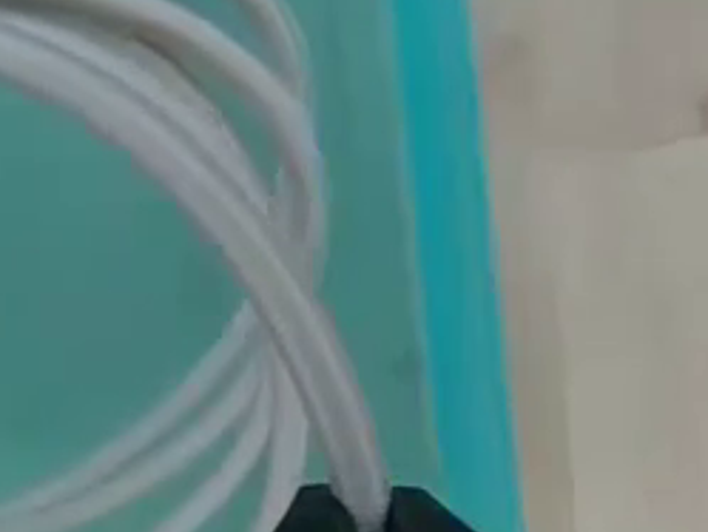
I'd like the distance from the camera to pixel (342, 311). Report lengths in cm. No need to be exact. Spell it out.
Twenty-four centimetres.
Tell me the distance from the camera to pixel (15, 294). Report lengths in cm. No need to be exact. Spell it out.
Twenty-three centimetres.
Depth of pixel (621, 368) from the viewer in cm? No need to be exact. Spell it out.
Twenty-five centimetres.
Need depth of pixel (58, 308) from the camera. Report lengths in cm. No need to be exact. Spell it out.
Twenty-three centimetres.
Tell me the distance from the viewpoint to pixel (626, 112). Report lengths in cm. No need to be exact. Spell it out.
Twenty-four centimetres.
Range to pixel (700, 149) in cm? No need to be exact. Spell it out.
Twenty-four centimetres.
Tell me how far into the scene pixel (15, 399) sits, measured from the camera. Report lengths in cm. No need to be exact. Spell it out.
Twenty-three centimetres.
